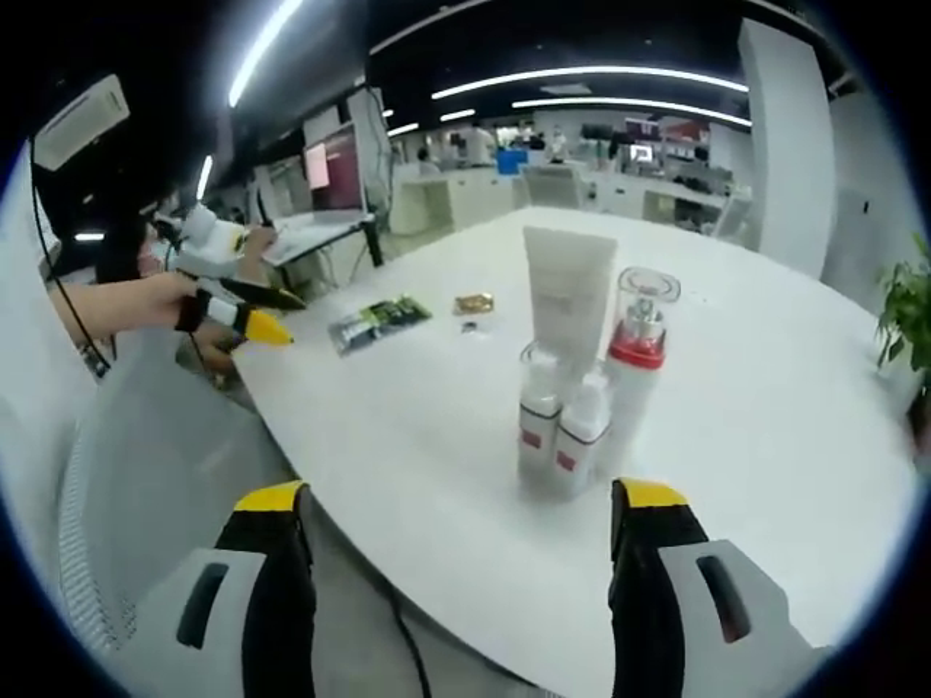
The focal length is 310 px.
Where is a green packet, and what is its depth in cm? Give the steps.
Pixel: (380, 320)
Edges: (333, 342), (418, 304)
Apparent size = sqrt((418 - 333)^2 + (342 - 304)^2) = 93 px
Physical size ≈ 15.9 cm
Depth = focal length * physical size / apparent size = 310 * 15.9 / 93 = 53.0 cm
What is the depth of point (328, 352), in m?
0.451
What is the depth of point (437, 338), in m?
0.439
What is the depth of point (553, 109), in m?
3.898
